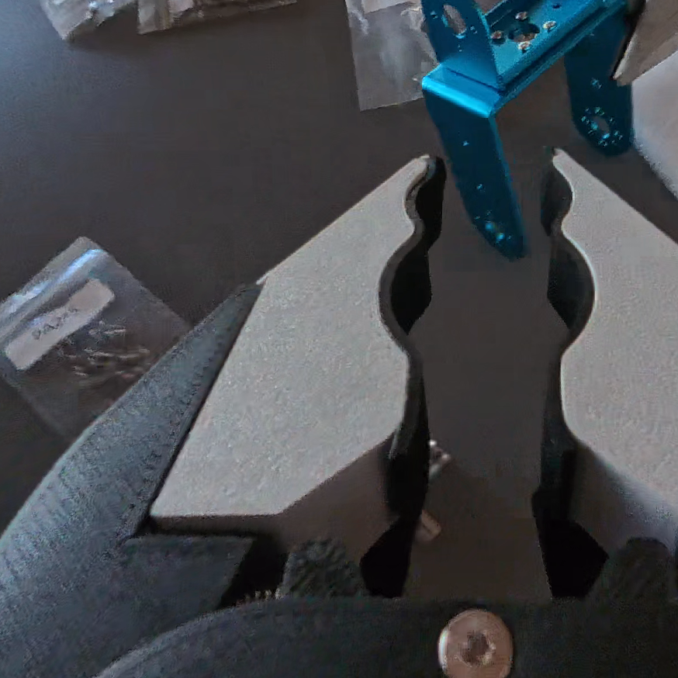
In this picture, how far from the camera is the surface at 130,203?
22.5 centimeters.

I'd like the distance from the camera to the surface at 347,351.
8.7 centimeters.

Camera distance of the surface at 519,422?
17.7 centimeters.

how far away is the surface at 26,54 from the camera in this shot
25.6 centimeters.

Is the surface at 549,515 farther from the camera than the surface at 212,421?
Yes.

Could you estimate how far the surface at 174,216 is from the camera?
22.0 centimeters.

